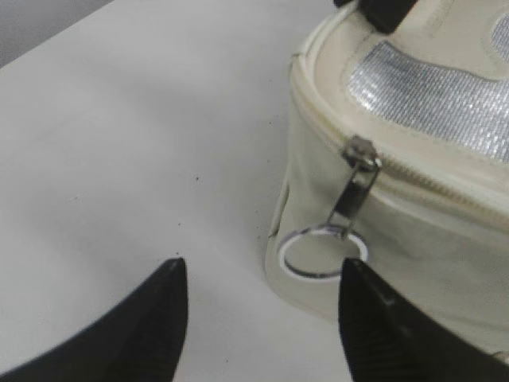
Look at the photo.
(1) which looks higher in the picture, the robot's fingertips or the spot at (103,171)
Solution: the spot at (103,171)
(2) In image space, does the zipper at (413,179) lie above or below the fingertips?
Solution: above
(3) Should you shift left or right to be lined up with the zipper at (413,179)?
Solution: right
